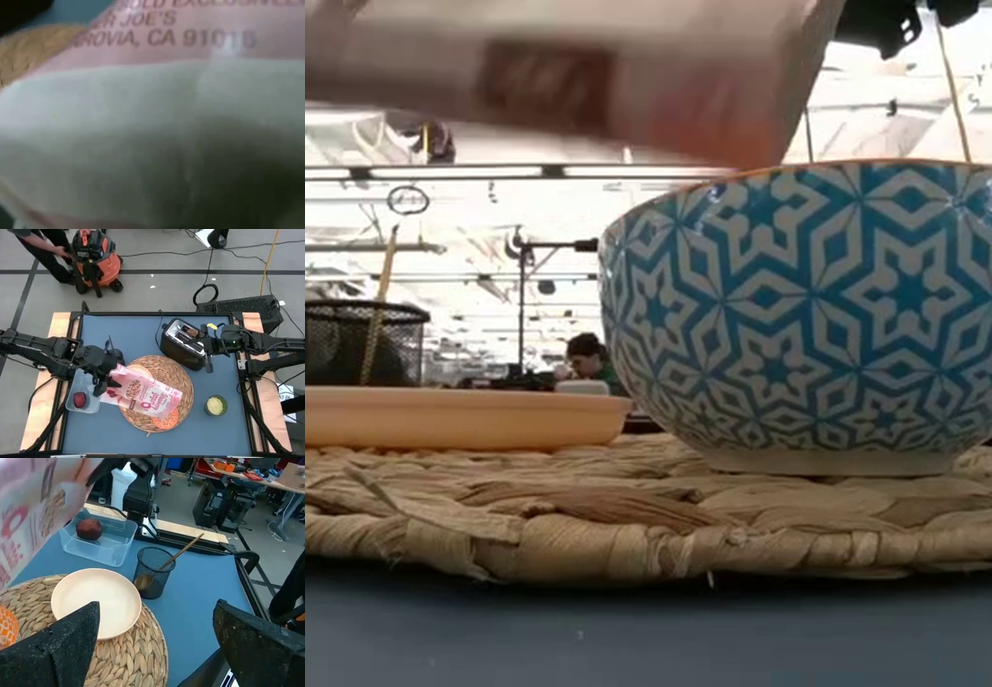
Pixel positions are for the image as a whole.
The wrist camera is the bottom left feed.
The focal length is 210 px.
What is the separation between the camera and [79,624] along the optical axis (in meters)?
0.076

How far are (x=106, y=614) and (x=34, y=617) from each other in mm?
139

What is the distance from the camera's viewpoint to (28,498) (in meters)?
0.189

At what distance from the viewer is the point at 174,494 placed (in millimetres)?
3571

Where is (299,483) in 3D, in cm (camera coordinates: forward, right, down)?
(272.4, 183.4, -111.1)

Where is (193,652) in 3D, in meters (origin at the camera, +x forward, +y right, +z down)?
(0.421, 0.082, 0.162)

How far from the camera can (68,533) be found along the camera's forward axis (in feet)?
1.841

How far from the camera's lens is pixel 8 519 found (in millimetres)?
178

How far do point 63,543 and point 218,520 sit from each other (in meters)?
2.766

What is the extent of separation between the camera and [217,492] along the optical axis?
266.8 centimetres

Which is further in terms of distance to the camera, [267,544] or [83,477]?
[267,544]

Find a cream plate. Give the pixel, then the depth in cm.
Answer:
(105, 593), 45.7 cm

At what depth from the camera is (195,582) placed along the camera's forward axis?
1.940 ft

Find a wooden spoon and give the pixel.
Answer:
[185, 548]

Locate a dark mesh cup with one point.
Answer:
(153, 572)

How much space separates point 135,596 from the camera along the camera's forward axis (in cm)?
44.9

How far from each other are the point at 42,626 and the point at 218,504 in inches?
109.96

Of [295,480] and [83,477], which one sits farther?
[295,480]

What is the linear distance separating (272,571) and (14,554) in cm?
263.5

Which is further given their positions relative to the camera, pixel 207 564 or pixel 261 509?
pixel 261 509
